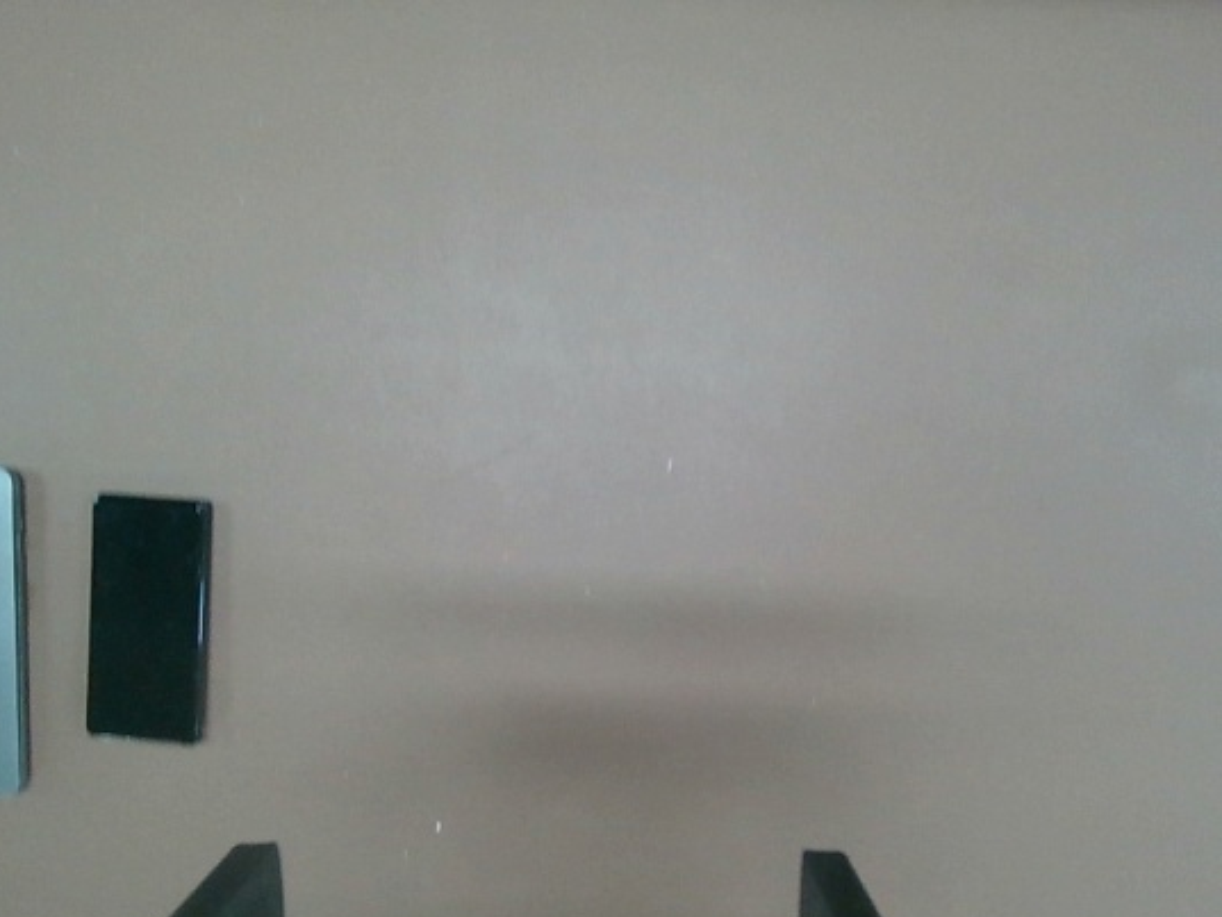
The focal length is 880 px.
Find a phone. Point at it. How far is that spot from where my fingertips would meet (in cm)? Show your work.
Where the fingertips would meet: at (550, 870), depth ≈ 16.4 cm
Phone: at (151, 540), depth ≈ 55.5 cm
Ahead = object depth - fingertip depth = 55.5 - 16.4 = 39.1 cm
Right of the fingertips ≈ -27.9 cm
Down from the fingertips ≈ -6.6 cm
Straight-line distance = √(ahead² + right² + down²) = √(39.1² + (-27.9)² + (-6.6)²) = 48.5 cm
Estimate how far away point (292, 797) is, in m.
0.575
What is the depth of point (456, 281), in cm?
54.1
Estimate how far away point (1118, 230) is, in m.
0.537
